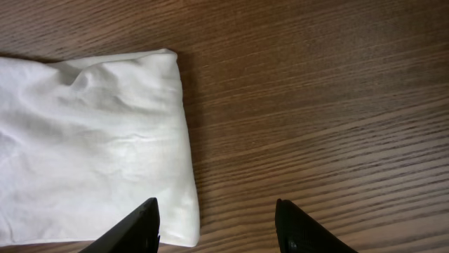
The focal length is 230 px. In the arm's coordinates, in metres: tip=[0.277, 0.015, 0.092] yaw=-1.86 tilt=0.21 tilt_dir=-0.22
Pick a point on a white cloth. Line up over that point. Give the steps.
White cloth: pixel (95, 147)
Going straight down, the gripper lands at: (224, 140)
Error right in the picture: about -0.115 m
Error up in the picture: about -0.008 m
Picture right, in the arm's axes = (cos(yaw), sin(yaw)) = (cos(-1.86), sin(-1.86)) = (-0.285, -0.958)
Picture up, in the arm's axes = (-sin(yaw), cos(yaw)) = (0.958, -0.285)
Move = error right * picture right + error up * picture up = -0.115 * (-0.285, -0.958) + (-0.008) * (0.958, -0.285) = (0.025, 0.112) m
Target = tip + move = (0.277, 0.015) + (0.025, 0.112) = (0.302, 0.127) m
Distance to move = sqrt(0.025^2 + 0.112^2) = 0.115 m
Lined up already (within 0.02 m)? 0.115 >= 0.02, so no
